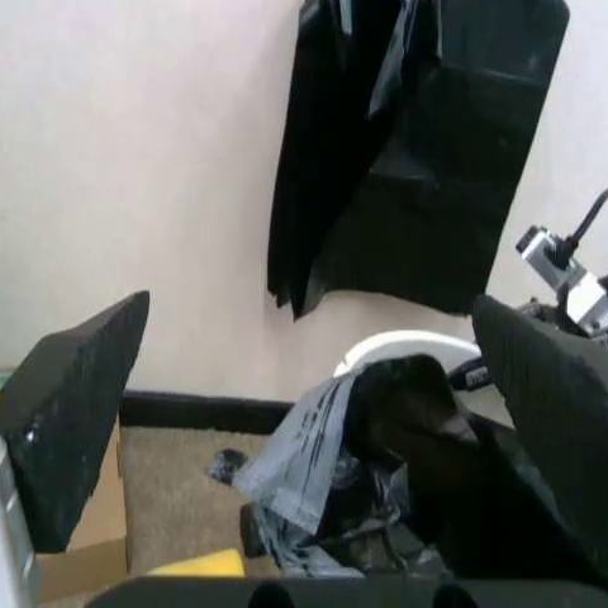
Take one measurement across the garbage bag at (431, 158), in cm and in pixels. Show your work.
True size ≈ 29.9 cm
Edge pixels: (284, 136), (520, 172)
Size in pixels = √((520 − 284)² + (172 − 136)²) = 239 px
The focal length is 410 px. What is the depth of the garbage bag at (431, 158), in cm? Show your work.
Distance = focal length × true size / size in pixels = 410 × 29.9 / 239 = 51.3 cm
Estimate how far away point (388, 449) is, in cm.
26.6
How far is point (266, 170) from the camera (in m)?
0.533
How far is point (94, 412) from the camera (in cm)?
9.3
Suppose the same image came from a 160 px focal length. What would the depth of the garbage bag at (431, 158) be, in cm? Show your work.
Distance = focal length × true size / size in pixels = 160 × 29.9 / 239 = 20.0 cm
